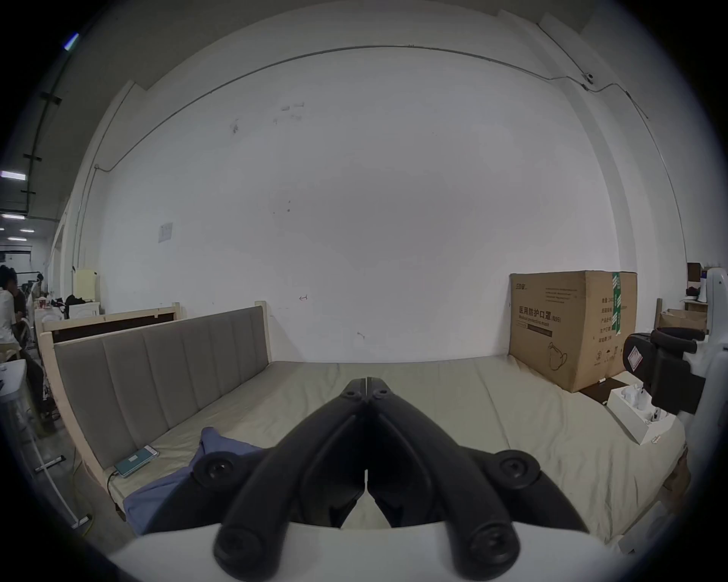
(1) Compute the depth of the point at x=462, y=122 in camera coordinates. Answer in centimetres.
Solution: 110.7
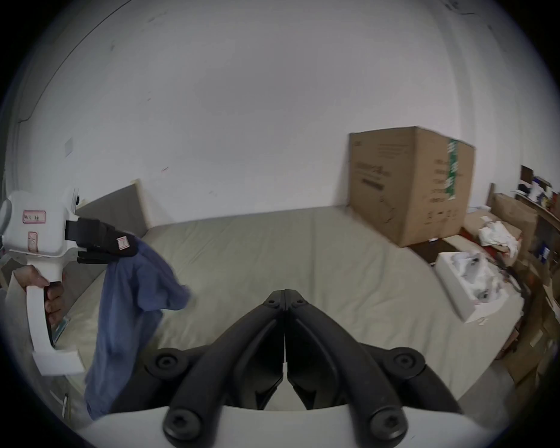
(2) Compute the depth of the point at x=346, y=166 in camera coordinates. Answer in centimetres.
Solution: 106.4
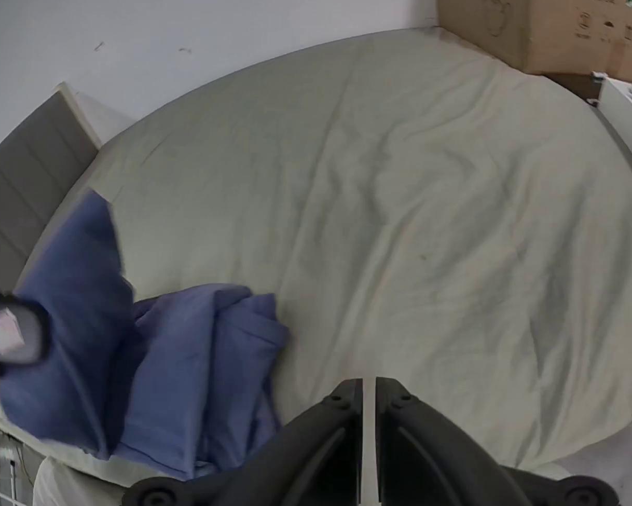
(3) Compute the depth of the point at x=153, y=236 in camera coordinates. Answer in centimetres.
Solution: 40.6
